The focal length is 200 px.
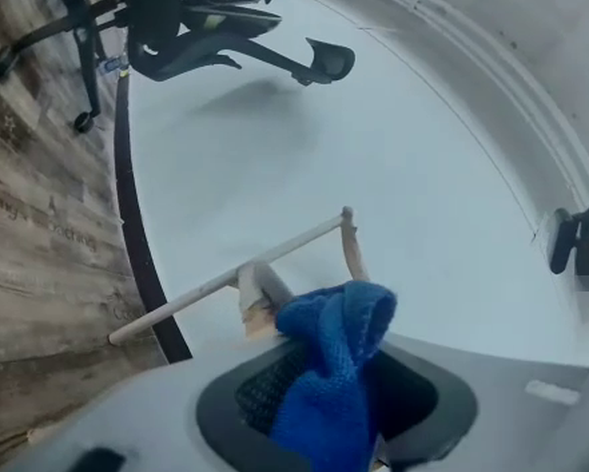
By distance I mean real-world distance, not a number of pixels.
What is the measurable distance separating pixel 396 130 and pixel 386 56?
106.7 centimetres

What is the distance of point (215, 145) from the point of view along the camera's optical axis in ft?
2.597

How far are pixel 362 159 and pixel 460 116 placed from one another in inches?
48.83

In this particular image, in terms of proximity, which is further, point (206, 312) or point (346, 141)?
point (346, 141)

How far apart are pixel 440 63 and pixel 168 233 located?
3023 millimetres

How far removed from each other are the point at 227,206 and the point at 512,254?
5.202 feet

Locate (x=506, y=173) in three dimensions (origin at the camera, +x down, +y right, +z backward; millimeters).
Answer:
(-525, 1699, -1062)

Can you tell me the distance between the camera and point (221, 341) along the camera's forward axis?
577mm

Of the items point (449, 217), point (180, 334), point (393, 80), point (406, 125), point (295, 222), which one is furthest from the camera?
point (393, 80)

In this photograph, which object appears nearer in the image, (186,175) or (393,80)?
(186,175)

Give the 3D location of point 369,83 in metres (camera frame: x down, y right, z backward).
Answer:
(-1.030, 0.469, -1.097)

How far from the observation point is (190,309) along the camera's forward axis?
593mm

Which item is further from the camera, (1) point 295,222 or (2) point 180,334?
(1) point 295,222

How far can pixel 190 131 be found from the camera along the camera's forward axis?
0.799 meters

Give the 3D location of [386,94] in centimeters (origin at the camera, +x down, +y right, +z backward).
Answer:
(-95.4, 58.4, -108.6)

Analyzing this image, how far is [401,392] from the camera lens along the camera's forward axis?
63mm

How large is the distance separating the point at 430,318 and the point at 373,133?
935 mm

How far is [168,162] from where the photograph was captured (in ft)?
2.433

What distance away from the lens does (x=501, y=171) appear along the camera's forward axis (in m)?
1.048

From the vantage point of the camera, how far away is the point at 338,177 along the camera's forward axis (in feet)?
2.666

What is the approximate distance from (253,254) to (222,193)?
0.259 metres

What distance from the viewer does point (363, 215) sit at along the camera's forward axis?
770 mm

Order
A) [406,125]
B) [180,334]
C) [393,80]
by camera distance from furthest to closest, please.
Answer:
1. [393,80]
2. [406,125]
3. [180,334]
